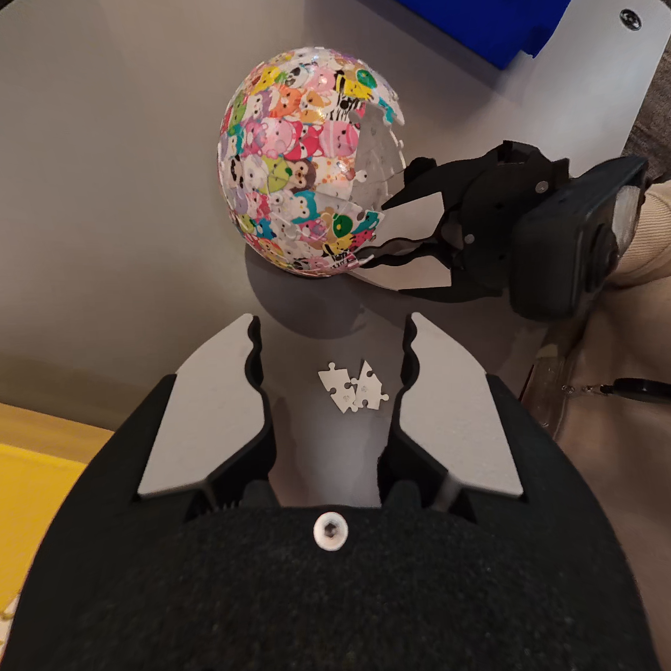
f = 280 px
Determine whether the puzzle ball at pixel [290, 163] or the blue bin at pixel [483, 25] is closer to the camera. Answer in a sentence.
The nearer one is the puzzle ball.

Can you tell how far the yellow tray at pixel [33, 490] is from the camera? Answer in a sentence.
It's 0.193 m away.

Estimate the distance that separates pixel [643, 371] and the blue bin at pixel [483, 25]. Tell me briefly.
Around 0.384 m, point to point.

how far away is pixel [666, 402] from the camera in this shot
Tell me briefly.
Roughly 0.207 m from the viewpoint.

